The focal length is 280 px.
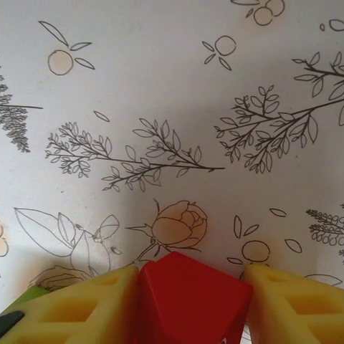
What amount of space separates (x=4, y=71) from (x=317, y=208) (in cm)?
11.0

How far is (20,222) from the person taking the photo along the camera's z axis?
10.5 centimetres

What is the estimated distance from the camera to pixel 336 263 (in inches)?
3.32

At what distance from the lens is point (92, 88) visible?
0.090 m

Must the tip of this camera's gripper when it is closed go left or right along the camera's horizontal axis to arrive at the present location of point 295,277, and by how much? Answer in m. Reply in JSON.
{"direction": "right", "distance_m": 0.028}

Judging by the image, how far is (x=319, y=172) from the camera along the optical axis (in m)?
0.081

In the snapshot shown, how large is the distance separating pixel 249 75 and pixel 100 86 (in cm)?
4.6

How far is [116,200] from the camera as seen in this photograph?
3.78 inches

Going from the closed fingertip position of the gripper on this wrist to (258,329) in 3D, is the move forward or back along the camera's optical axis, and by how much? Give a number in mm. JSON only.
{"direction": "back", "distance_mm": 17}

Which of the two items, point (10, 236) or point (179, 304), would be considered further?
point (10, 236)

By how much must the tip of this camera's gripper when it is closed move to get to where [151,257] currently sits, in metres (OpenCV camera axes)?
(-0.014, -0.006, 0.004)

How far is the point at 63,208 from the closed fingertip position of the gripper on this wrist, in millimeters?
51

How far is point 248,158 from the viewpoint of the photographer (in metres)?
0.084

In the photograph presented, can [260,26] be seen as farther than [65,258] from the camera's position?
No

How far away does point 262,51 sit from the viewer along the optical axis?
0.078 metres

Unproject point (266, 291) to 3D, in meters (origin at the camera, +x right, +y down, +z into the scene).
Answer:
(0.024, 0.031, 0.070)

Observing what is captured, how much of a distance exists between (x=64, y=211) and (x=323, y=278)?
90mm

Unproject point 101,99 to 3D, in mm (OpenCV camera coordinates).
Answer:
(-22, -23, 90)

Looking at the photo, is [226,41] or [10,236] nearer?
[226,41]

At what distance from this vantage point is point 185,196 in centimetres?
9.1

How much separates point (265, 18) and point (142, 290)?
0.086m

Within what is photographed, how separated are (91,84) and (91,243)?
5.4cm

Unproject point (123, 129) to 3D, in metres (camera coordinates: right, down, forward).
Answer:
(-0.015, -0.013, 0.091)

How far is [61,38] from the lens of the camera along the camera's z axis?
89 millimetres

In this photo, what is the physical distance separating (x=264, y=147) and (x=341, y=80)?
0.028 meters
